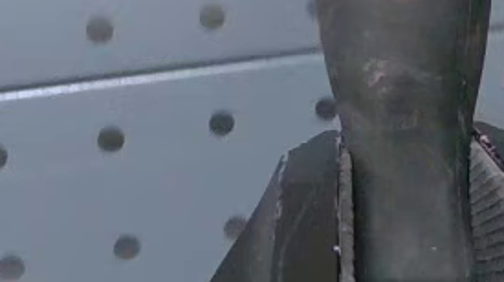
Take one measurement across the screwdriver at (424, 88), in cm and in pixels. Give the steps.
Actual size ≈ 1.9 cm
Endpoints: (332, 92), (477, 87)
Size in the image = sqrt((477 - 332)^2 + (92 - 87)^2) = 145 px
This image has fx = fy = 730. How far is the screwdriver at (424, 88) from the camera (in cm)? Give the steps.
Depth = focal length * actual size / size in the image = 730 * 1.9 / 145 = 9.6 cm
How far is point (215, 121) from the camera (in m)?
0.175
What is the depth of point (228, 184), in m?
0.177
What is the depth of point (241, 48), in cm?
17.6
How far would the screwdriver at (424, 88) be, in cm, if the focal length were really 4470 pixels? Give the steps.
Depth = focal length * actual size / size in the image = 4470 * 1.9 / 145 = 58.6 cm
